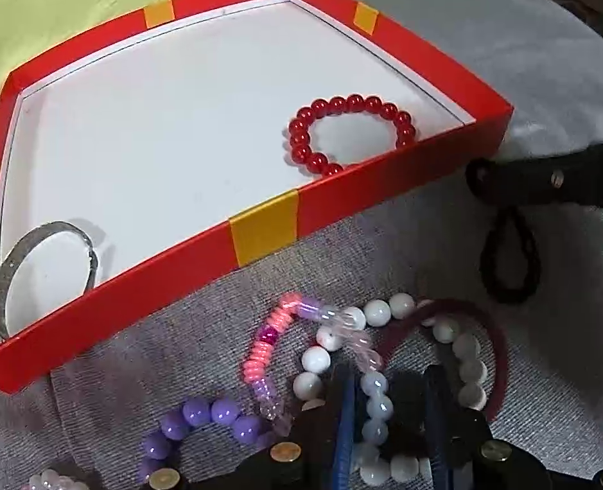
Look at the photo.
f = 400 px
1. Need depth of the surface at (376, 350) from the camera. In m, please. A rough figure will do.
0.13 m
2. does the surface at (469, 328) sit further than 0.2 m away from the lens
no
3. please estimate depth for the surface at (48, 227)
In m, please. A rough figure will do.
0.17 m
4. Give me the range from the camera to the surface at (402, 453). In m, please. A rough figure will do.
0.11 m
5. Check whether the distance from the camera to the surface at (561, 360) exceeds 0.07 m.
yes
